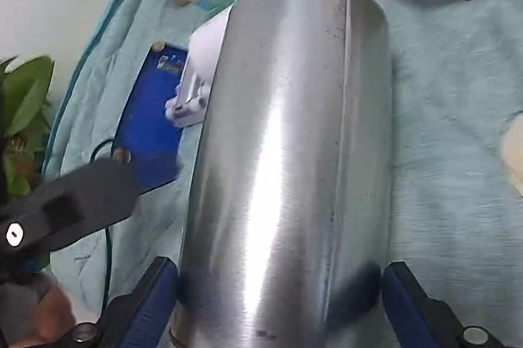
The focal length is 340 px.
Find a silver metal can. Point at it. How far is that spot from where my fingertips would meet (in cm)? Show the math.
Where the fingertips would meet: pixel (281, 262), depth ≈ 12.9 cm
Silver metal can: pixel (287, 227), depth ≈ 10.5 cm
Ahead = object depth − fingertip depth = 10.5 − 12.9 = -2.4 cm
Right of the fingertips ≈ 0.1 cm
Down from the fingertips ≈ -1.8 cm
Straight-line distance = √(ahead² + right² + down²) = √((-2.4)² + 0.1² + (-1.8)²) = 3.0 cm
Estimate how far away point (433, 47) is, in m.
0.155
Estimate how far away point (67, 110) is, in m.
0.508
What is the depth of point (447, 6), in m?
0.153
